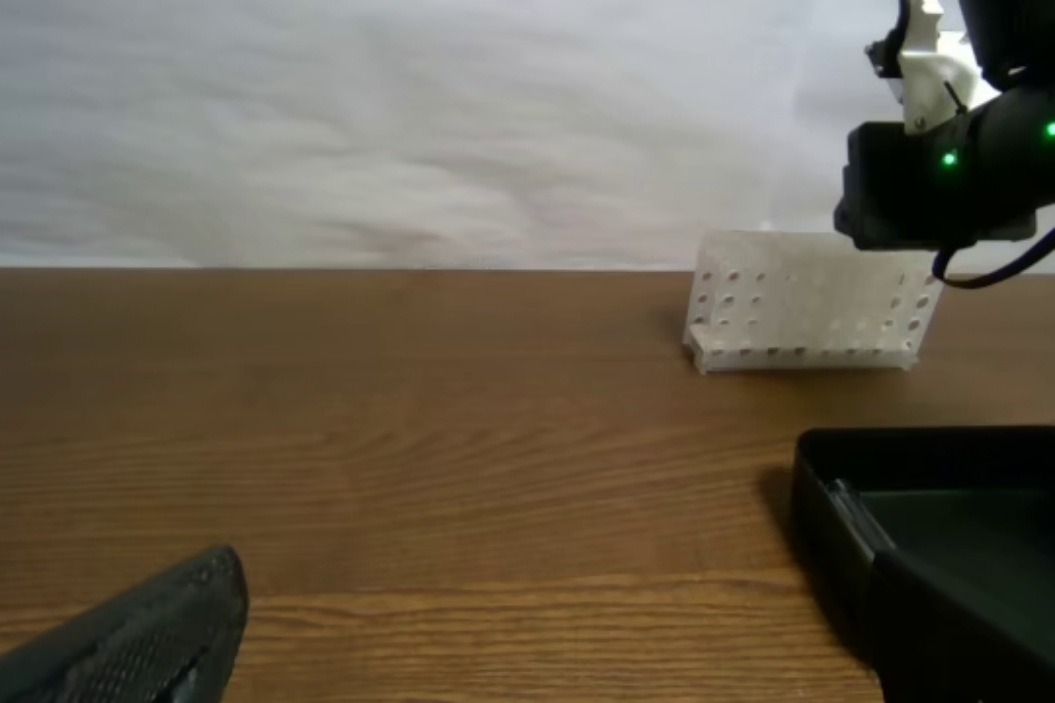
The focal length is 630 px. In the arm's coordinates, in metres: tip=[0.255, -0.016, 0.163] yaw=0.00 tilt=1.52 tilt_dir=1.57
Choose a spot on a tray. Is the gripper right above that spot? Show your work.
Tray: at (995, 547)
Spot straight below the gripper: below the picture
Offset right in the picture ≈ 0.241 m
Offset up in the picture ≈ 0.184 m
Picture right, in the arm's axes = (cos(yaw), sin(yaw)) = (cos(0.00), sin(0.00)) = (1.000, 0.000)
Picture up, in the arm's axes = (-sin(yaw), cos(yaw)) = (0.000, 1.000)
Move = offset right × picture right + offset up × picture up = 0.241 × (1.000, 0.000) + 0.184 × (0.000, 1.000) = (0.241, 0.184) m
New position = tip + move = (0.255, -0.016) + (0.241, 0.184) = (0.496, 0.168) m
Distance to move = √(0.241² + 0.184²) = 0.303 m
Lined up (within 0.02 m)? 0.303 ≥ 0.02, so no
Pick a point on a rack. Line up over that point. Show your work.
Rack: at (809, 303)
Spot straight below the gripper: below the picture
Offset right in the picture ≈ 0.185 m
Offset up in the picture ≈ 0.366 m
Picture right, in the arm's axes = (cos(yaw), sin(yaw)) = (cos(0.00), sin(0.00)) = (1.000, 0.000)
Picture up, in the arm's axes = (-sin(yaw), cos(yaw)) = (0.000, 1.000)
Move = offset right × picture right + offset up × picture up = 0.185 × (1.000, 0.000) + 0.366 × (0.000, 1.000) = (0.185, 0.366) m
New position = tip + move = (0.255, -0.016) + (0.185, 0.366) = (0.440, 0.350) m
Distance to move = √(0.185² + 0.366²) = 0.410 m
Already lined up (within 0.02 m)? 0.410 ≥ 0.02, so no
